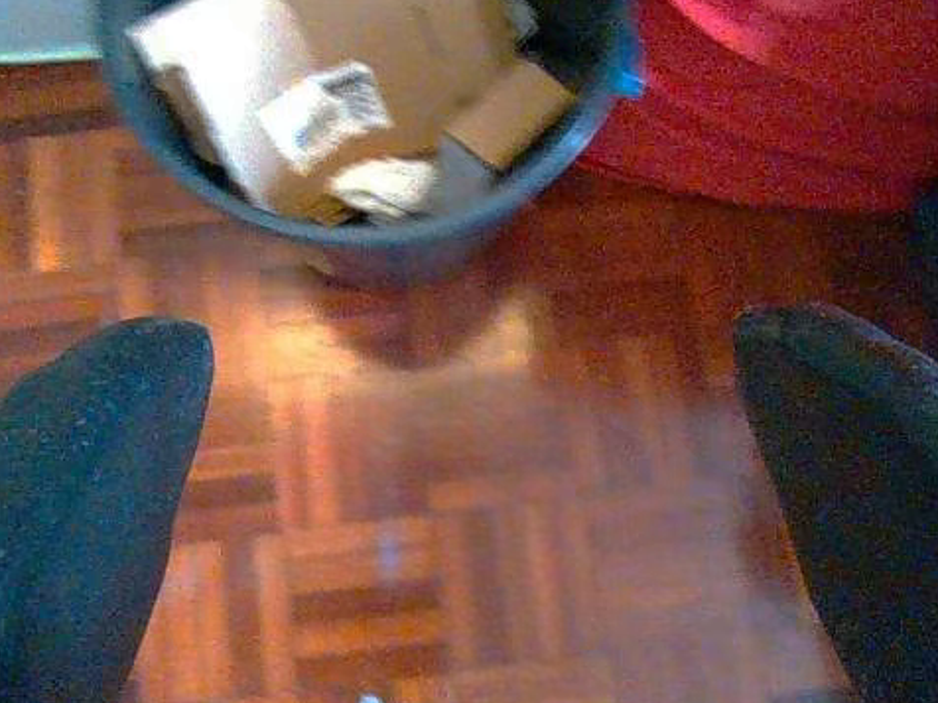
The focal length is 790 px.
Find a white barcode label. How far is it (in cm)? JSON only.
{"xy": [337, 105], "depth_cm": 60.0}
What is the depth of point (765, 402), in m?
0.096
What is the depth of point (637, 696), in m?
0.626
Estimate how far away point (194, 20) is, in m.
0.513
